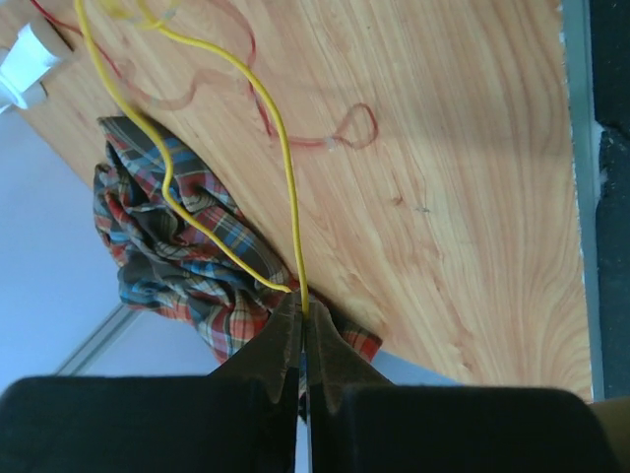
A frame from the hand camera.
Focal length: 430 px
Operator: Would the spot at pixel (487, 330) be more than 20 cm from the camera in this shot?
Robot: Yes.
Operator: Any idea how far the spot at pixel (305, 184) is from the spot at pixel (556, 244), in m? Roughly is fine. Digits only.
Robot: 0.15
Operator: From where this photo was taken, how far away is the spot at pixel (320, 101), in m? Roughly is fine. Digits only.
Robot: 0.21
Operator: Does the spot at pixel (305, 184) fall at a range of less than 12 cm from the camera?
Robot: No.
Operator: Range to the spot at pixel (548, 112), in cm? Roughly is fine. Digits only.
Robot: 15
